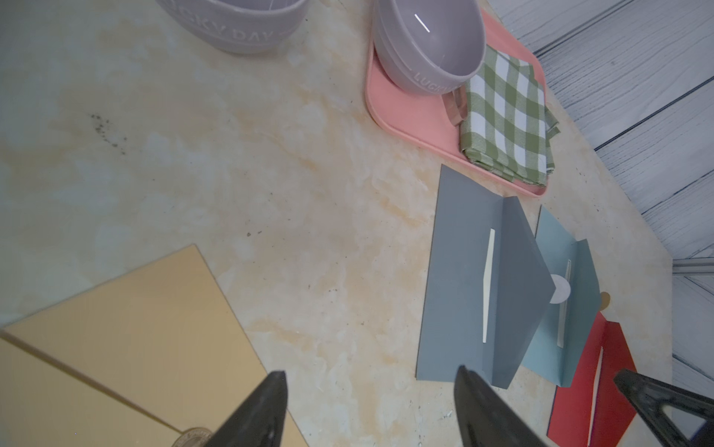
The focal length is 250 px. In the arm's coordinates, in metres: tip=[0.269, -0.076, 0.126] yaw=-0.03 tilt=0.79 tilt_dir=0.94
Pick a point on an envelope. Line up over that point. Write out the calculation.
Envelope: pixel (130, 365)
Where the gripper would land: (292, 328)
Offset right in the picture ≈ -0.096 m
Offset up in the picture ≈ -0.012 m
Picture right, in the arm's axes = (cos(yaw), sin(yaw)) = (cos(-0.03), sin(-0.03)) = (1.000, -0.030)
Picture up, in the arm's axes = (-sin(yaw), cos(yaw)) = (0.030, 1.000)
Move = offset right × picture right + offset up × picture up = -0.096 × (1.000, -0.030) + (-0.012) × (0.030, 1.000) = (-0.096, -0.009) m
Goal = tip + move = (0.269, -0.076) + (-0.096, -0.009) = (0.173, -0.085) m
Distance to move = √((-0.096)² + (-0.009)²) = 0.096 m
Lined up before the move (within 0.02 m)? 0.096 ≥ 0.02, so no
